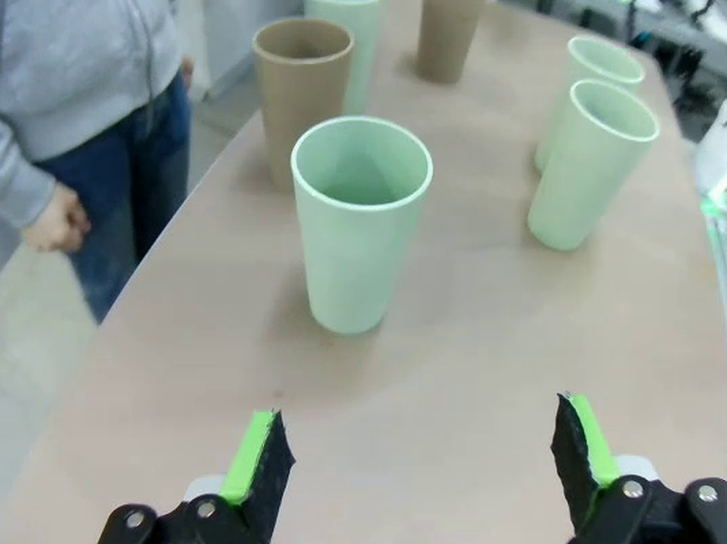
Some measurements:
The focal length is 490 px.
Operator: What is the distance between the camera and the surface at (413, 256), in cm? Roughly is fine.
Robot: 47 cm
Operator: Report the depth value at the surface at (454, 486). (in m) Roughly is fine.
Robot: 0.34 m
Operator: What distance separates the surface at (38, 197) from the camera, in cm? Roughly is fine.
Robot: 51 cm
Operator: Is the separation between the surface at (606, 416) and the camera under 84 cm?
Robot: Yes
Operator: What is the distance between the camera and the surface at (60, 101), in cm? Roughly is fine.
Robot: 49 cm
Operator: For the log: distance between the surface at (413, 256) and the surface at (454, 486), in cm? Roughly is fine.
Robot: 22 cm
